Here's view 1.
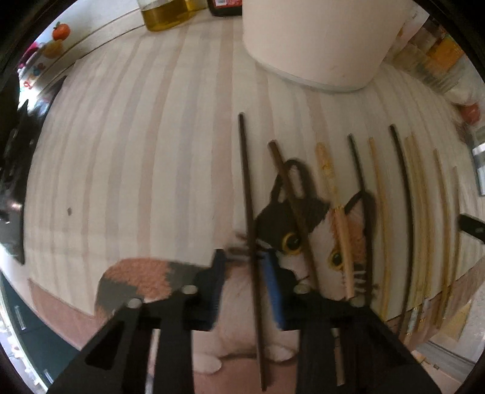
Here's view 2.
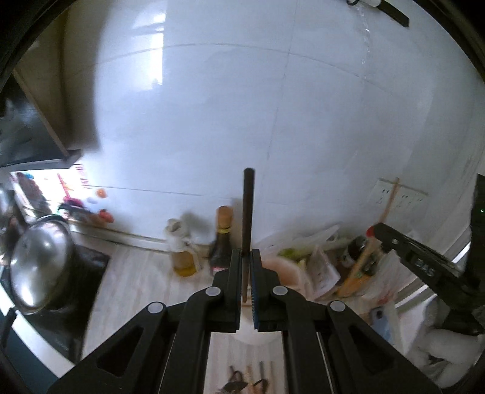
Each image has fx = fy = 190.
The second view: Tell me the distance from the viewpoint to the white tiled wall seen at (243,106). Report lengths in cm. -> 25.8 centimetres or so.
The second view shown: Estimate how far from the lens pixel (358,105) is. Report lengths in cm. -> Around 23.5 centimetres.
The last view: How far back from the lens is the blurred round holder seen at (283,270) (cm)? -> Maybe 32.1 centimetres.
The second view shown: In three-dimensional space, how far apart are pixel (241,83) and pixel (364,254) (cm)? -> 44.9 centimetres
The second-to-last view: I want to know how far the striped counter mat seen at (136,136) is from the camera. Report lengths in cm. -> The depth is 15.8 centimetres.
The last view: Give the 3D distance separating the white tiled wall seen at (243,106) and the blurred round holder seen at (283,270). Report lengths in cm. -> Roughly 28.8 centimetres in a straight line.
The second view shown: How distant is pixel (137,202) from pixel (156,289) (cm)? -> Roughly 24.1 centimetres in a straight line.
